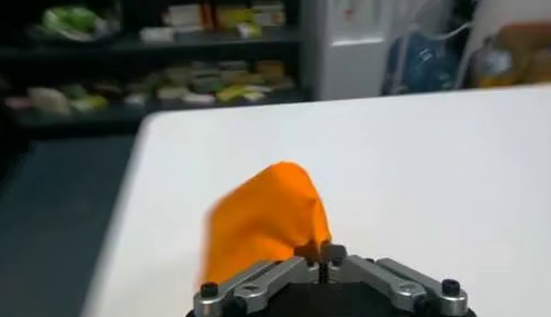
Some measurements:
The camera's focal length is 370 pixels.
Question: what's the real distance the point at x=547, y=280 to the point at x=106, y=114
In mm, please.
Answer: Best guess: 1873 mm.

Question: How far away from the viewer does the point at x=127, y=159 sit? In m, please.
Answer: About 1.833 m from the camera.

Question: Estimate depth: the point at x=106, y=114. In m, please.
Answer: About 1.834 m.

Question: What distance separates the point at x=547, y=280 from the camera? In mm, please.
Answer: The depth is 363 mm.

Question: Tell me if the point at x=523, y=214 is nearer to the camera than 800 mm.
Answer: Yes.

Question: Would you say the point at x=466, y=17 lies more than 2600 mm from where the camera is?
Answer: No.

